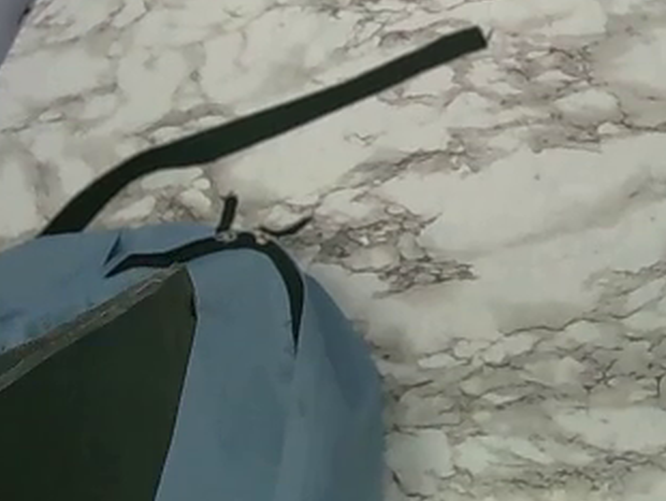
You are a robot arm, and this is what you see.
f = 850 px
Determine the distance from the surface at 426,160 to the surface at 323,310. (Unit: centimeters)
~15.9 cm
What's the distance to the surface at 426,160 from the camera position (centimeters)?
~61.2 cm
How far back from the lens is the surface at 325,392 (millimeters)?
~478 mm
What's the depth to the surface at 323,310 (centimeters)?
~51.4 cm
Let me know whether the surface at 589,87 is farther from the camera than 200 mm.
Yes
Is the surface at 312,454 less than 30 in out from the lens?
Yes
